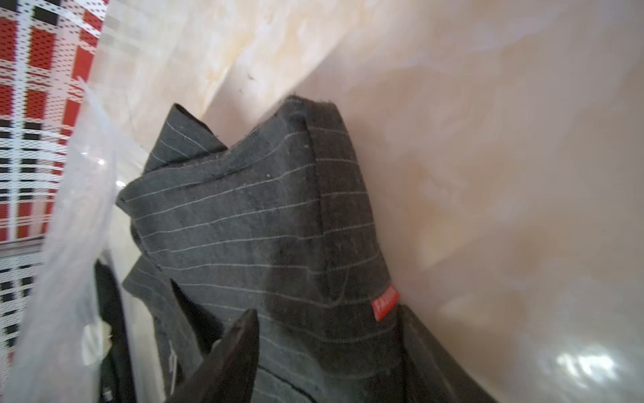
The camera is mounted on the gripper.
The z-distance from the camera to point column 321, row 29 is 11.3 centimeters.
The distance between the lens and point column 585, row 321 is 6.8 centimeters.
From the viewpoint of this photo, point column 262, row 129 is 9.9 centimeters away.
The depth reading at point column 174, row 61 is 19.2 centimeters.
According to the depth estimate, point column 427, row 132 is 8.9 centimeters from the camera.
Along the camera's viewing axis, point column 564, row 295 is 7.1 centimeters out.
